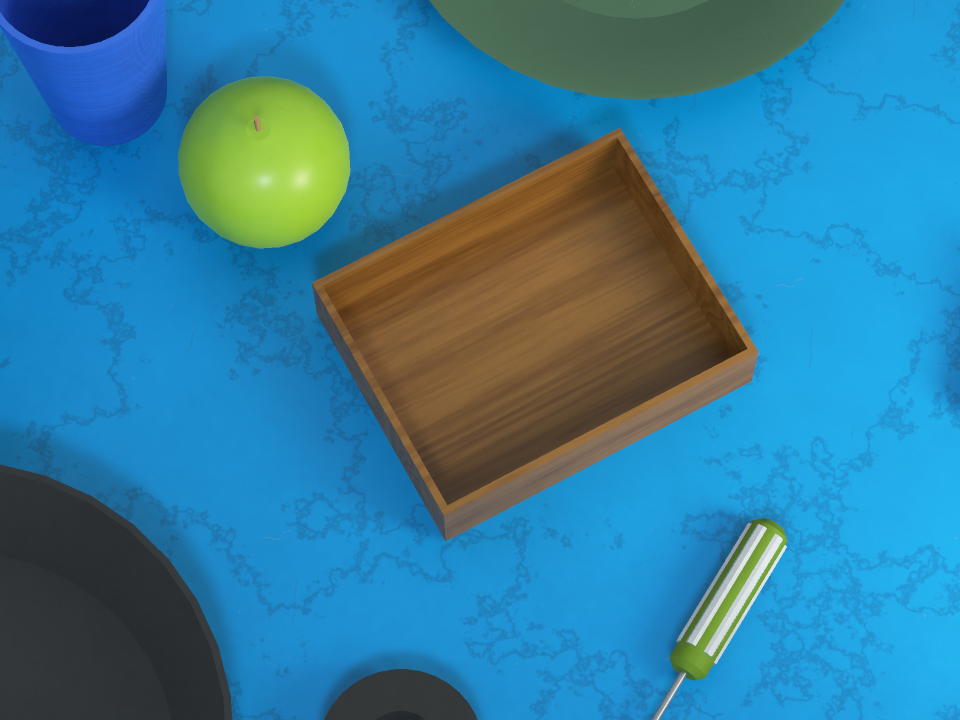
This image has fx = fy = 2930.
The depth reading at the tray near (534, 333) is 1.3 m.
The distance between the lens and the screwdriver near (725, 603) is 1.2 m.
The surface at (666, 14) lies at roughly 1.3 m from the camera.
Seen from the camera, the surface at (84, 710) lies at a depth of 1.2 m.
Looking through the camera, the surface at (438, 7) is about 1.3 m away.
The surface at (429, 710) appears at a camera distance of 1.2 m.
